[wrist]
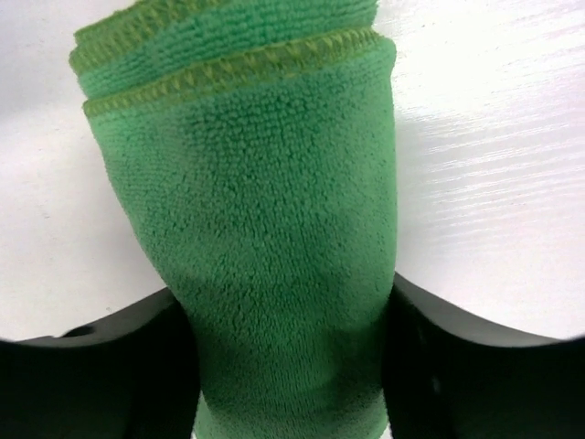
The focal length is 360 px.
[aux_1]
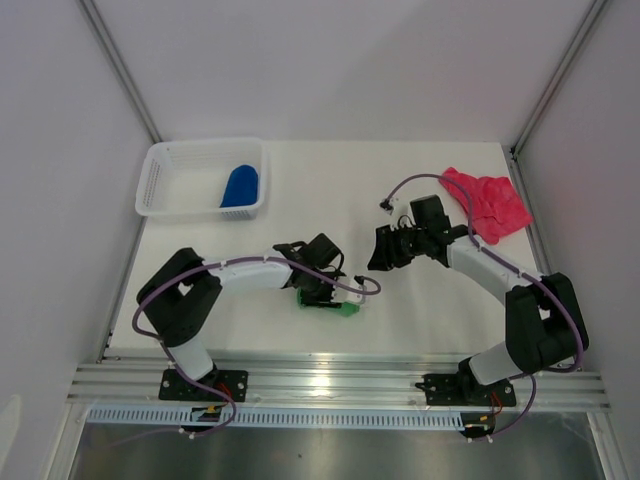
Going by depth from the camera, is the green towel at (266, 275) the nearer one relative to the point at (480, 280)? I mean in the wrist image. yep
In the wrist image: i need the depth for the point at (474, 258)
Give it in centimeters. Estimated at 14.7 cm.
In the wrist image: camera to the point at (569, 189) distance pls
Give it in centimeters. 13.1 cm.
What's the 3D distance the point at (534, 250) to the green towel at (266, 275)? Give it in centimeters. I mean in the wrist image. About 11.7 cm.
